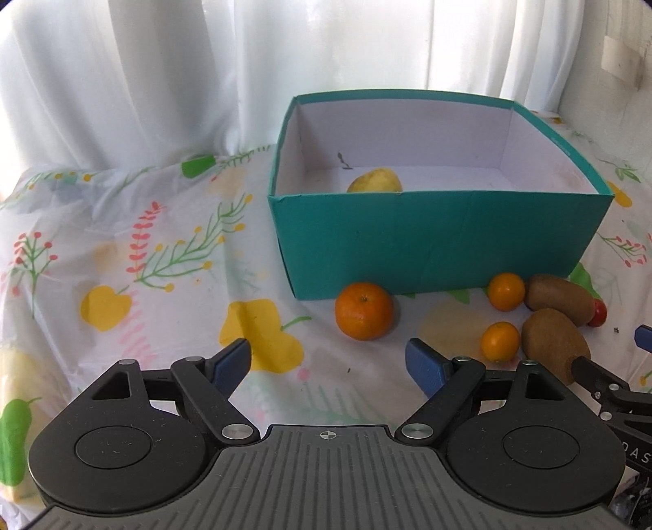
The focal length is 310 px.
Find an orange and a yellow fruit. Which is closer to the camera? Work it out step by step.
Orange: at (363, 308), depth ≈ 21.5 cm
Yellow fruit: at (381, 179), depth ≈ 26.8 cm
Compare the depths: 21.5 < 26.8
Answer: orange
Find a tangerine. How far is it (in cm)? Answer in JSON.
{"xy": [501, 339], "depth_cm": 19.2}
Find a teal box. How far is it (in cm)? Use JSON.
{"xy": [496, 194], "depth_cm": 17.0}
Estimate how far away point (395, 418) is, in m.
0.19
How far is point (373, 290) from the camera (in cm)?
22.3
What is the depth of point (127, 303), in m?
0.27
